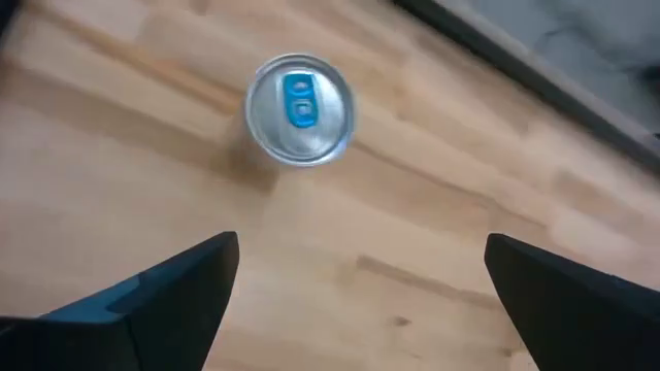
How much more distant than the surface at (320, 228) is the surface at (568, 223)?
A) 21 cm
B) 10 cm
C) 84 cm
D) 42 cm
B
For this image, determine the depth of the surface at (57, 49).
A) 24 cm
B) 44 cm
A
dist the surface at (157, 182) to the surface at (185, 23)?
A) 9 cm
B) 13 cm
B
